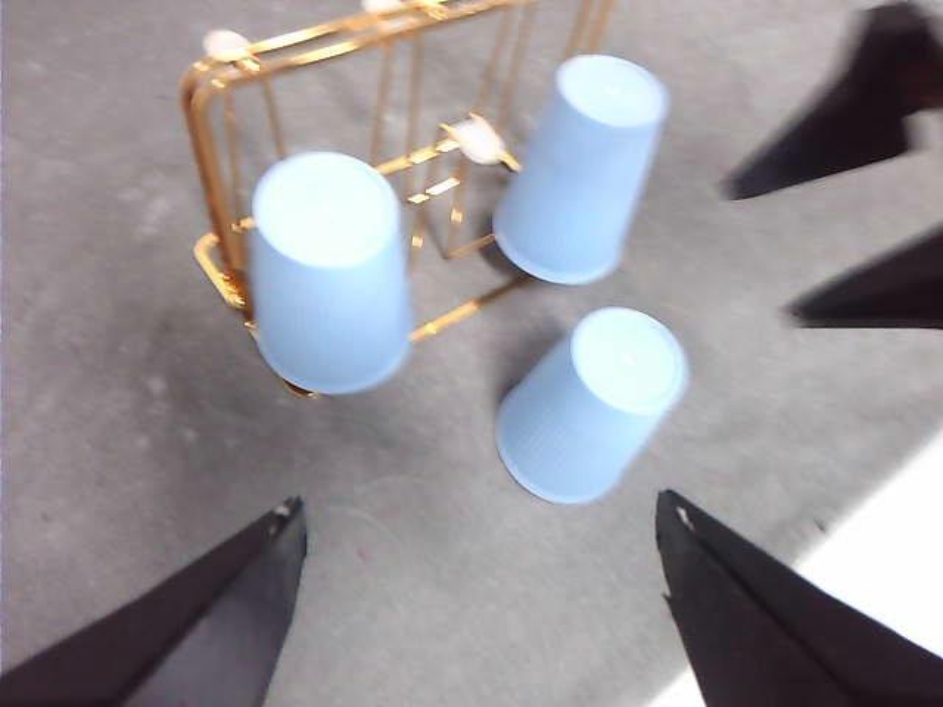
How wide must the gripper open to fit around the table cup at column 591, row 405 in centimetres?
6.8

Length of the straight line joining the table cup at column 591, row 405 and the rack at column 204, row 140 in centimetres?
20.3

